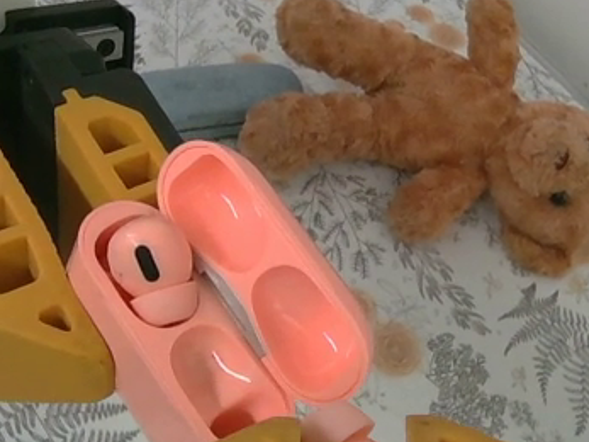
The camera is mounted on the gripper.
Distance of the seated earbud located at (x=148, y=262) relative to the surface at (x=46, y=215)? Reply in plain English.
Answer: 2.9 inches
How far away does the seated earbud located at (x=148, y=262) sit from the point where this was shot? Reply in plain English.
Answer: It's about 5.0 inches away.
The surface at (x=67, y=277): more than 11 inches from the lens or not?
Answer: No.
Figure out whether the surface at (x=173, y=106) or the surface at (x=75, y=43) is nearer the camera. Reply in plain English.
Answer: The surface at (x=75, y=43), it seems.
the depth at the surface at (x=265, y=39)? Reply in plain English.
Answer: It's roughly 25.6 inches from the lens.
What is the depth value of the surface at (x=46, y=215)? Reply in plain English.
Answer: It's 7.5 inches away.
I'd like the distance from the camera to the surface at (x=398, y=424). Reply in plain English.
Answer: 17.4 inches or so.
